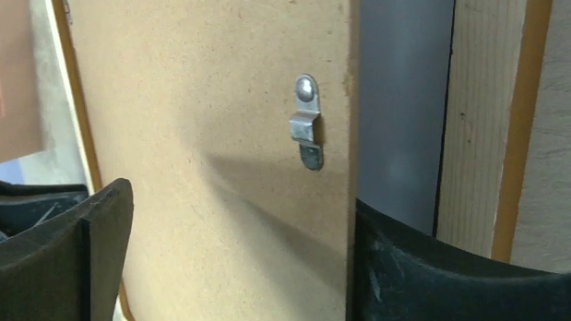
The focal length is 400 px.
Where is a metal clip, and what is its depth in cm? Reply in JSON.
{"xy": [306, 91], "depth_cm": 10.7}
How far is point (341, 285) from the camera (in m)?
0.112
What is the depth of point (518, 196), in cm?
11.5
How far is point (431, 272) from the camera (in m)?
0.065
